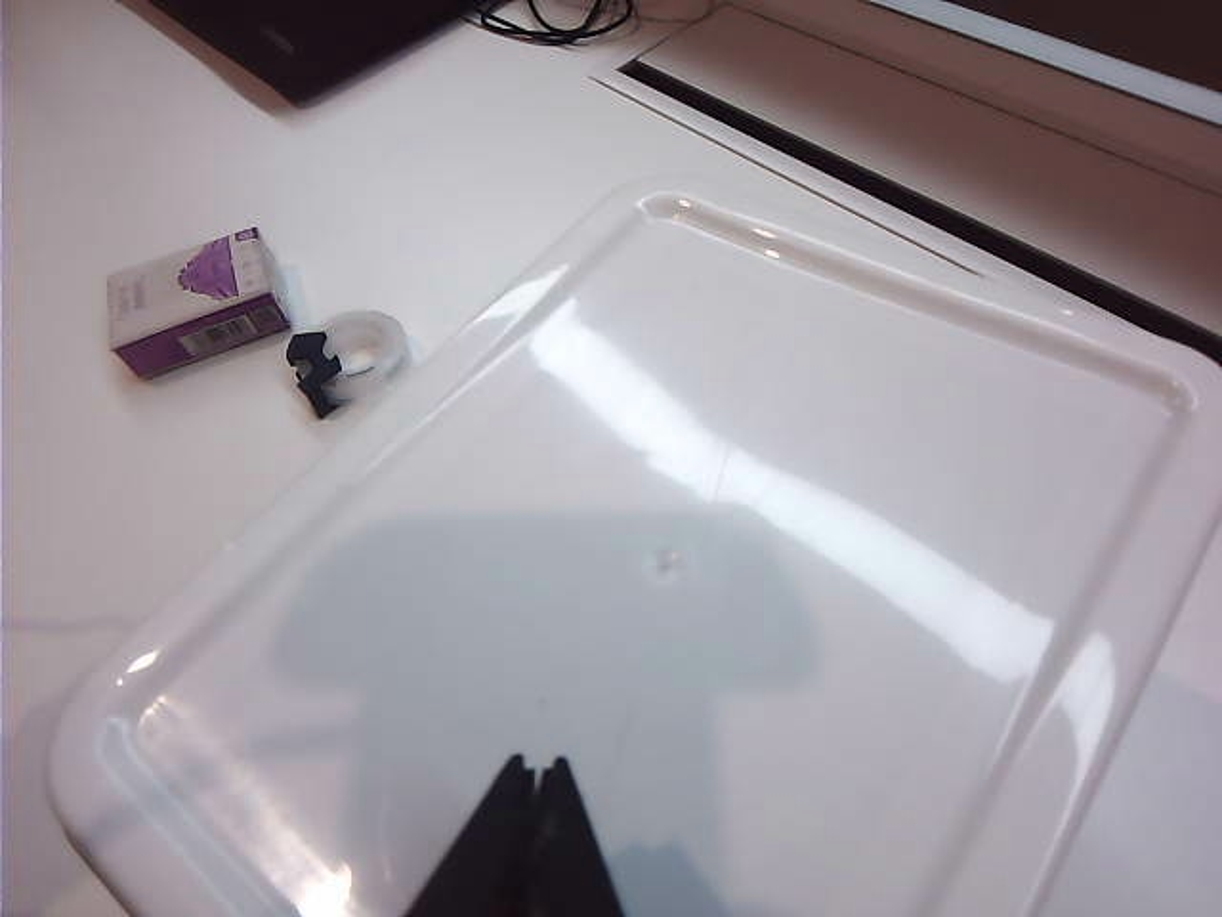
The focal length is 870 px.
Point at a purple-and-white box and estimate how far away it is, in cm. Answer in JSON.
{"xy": [184, 306], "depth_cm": 39.7}
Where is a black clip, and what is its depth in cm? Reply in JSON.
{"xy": [316, 367], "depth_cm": 37.8}
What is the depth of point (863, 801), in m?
0.132
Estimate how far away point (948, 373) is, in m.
0.171
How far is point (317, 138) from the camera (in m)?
0.518
